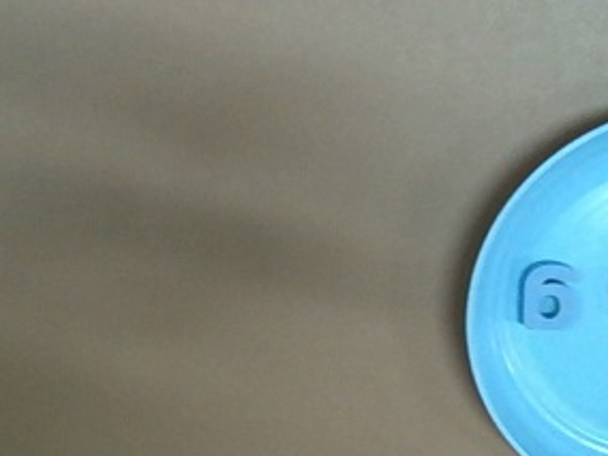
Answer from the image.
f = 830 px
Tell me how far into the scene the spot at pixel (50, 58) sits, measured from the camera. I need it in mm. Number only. 394
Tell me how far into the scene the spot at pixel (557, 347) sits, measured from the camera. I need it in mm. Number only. 390
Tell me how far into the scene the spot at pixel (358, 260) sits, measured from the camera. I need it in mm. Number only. 399
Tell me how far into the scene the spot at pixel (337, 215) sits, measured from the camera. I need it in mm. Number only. 396
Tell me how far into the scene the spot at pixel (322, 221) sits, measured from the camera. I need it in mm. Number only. 397
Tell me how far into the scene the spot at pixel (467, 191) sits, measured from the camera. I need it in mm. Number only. 386
